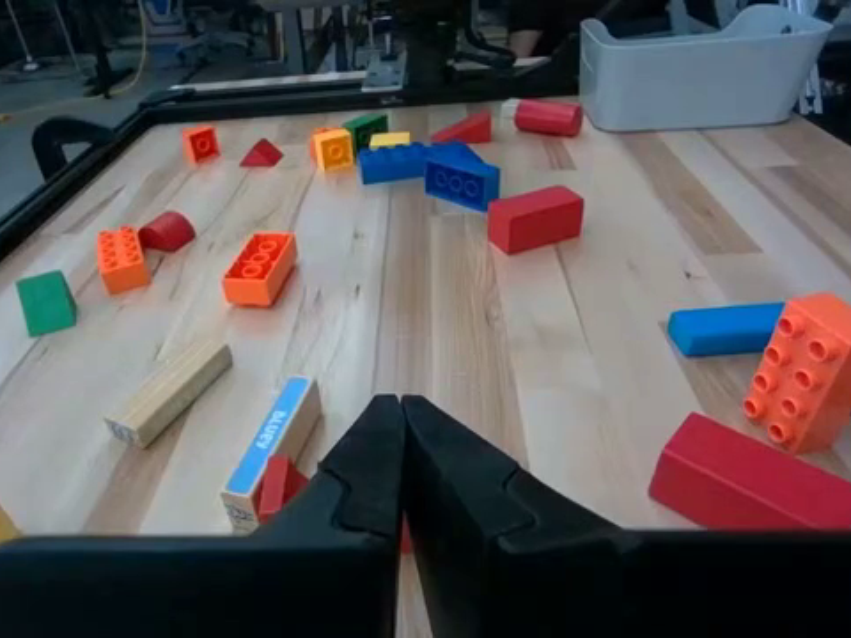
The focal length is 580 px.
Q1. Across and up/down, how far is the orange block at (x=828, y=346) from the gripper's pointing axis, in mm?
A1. 179 mm to the right, 28 mm down.

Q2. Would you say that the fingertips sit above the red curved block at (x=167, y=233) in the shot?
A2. No.

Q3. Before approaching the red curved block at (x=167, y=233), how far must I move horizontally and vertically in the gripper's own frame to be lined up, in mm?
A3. 153 mm to the left, 33 mm down.

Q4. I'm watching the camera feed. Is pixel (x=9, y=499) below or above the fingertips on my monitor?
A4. Below.

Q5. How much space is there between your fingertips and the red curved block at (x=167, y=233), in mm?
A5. Approximately 394 mm.

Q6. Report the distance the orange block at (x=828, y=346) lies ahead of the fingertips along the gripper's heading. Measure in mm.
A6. Approximately 110 mm.

